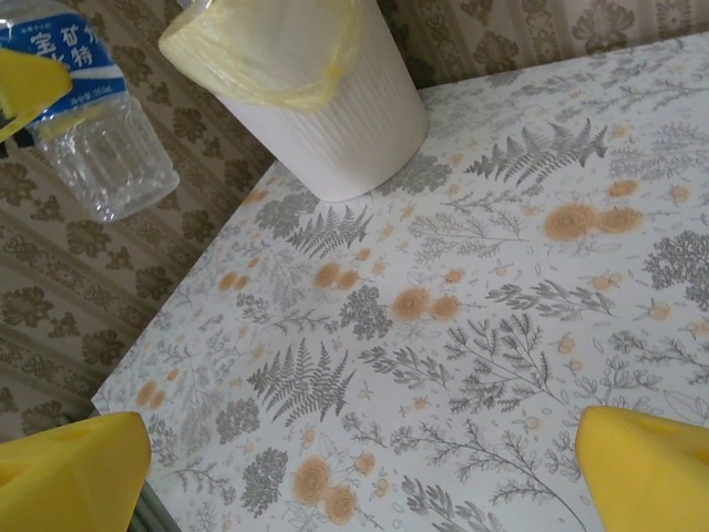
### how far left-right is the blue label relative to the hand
left 167 mm

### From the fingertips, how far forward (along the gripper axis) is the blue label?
roughly 206 mm

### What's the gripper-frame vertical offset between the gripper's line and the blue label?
up 86 mm

